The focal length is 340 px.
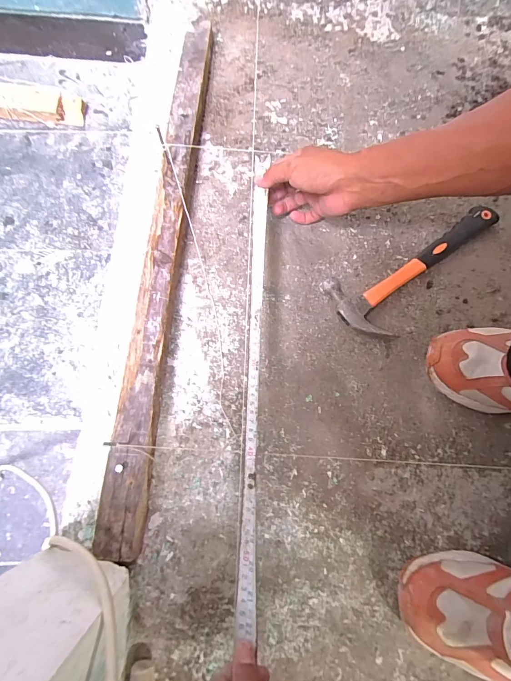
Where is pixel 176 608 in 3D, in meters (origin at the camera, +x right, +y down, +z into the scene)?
(-0.089, 0.300, 0.381)

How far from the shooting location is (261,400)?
0.460 m

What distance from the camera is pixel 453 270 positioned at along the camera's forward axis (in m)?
0.513

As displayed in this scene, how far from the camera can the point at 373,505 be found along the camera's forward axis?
0.424m

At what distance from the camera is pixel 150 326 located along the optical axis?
0.445 m

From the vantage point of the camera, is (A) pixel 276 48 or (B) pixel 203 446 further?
(A) pixel 276 48

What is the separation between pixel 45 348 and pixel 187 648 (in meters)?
0.503

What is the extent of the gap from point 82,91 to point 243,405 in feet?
2.547

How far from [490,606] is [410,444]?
17.1 centimetres

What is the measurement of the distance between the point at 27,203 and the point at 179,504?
2.123ft

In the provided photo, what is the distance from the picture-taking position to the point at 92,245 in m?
0.663

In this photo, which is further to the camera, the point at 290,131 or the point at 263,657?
the point at 290,131

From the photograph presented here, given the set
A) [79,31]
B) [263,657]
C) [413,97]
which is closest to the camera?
[263,657]

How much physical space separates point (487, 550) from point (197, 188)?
0.637 meters

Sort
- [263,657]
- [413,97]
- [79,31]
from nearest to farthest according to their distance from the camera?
[263,657], [413,97], [79,31]

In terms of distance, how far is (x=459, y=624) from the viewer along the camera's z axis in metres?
0.342

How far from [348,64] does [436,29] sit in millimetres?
196

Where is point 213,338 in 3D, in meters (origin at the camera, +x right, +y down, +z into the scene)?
(-0.058, -0.003, 0.473)

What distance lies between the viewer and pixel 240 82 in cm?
60.1

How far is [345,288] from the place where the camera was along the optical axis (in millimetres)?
505

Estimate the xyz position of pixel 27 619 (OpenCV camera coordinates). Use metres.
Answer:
(-0.175, 0.214, 0.261)

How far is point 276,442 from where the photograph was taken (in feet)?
1.459
